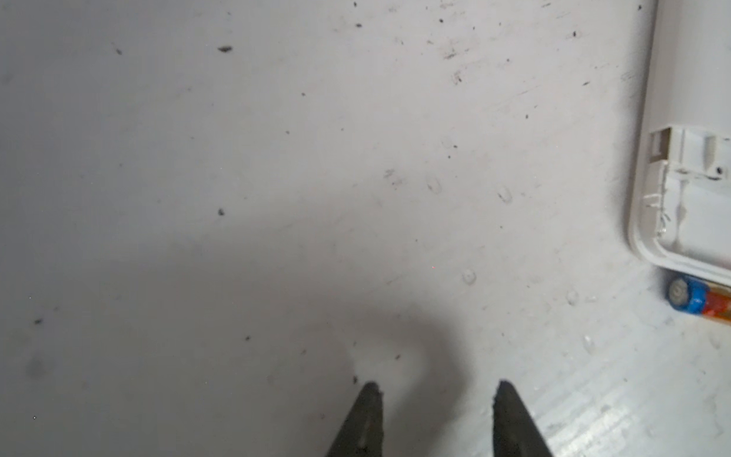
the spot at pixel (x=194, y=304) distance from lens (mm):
108
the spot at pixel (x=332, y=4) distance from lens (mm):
109
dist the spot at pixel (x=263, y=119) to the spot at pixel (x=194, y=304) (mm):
46
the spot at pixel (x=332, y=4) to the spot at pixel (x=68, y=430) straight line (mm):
114
